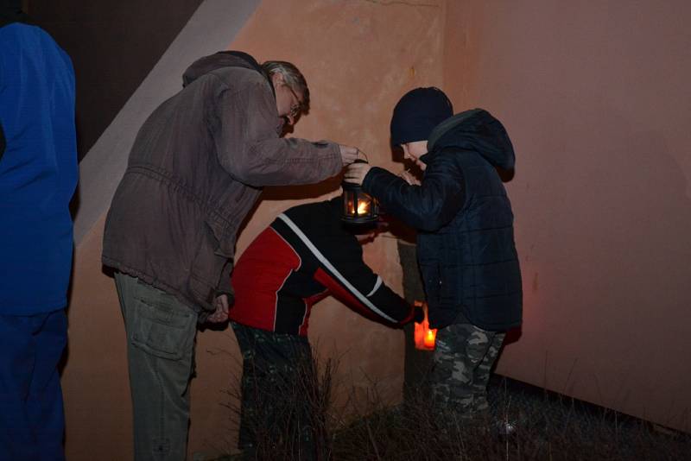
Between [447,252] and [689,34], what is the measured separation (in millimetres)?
1536

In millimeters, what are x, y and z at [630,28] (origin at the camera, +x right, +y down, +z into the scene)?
(1392, -987, 3133)

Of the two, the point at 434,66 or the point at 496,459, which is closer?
the point at 496,459

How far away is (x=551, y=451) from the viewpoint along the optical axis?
6.78 ft

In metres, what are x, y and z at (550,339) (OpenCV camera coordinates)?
(1.17, 0.62, 3.66)

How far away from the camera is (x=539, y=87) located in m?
3.55

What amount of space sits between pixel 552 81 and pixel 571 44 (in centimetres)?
21

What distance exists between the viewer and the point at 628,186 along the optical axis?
3.22m

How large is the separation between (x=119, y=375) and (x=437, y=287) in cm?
149

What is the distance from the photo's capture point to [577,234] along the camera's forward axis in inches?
136

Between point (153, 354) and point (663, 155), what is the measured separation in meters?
2.48

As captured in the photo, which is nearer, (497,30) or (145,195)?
(145,195)

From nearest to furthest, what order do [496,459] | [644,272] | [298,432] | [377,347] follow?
1. [496,459]
2. [298,432]
3. [644,272]
4. [377,347]

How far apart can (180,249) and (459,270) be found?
3.65ft

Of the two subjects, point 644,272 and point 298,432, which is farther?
point 644,272

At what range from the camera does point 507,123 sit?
3.72 meters

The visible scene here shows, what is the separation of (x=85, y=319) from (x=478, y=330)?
5.56 ft

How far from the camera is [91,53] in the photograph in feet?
14.1

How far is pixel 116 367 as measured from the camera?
290 centimetres

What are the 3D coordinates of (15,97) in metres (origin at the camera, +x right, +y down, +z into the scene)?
(-1.12, -0.45, 2.17)

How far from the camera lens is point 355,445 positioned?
2.69 m

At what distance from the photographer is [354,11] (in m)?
3.46

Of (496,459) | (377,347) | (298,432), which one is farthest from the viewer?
(377,347)
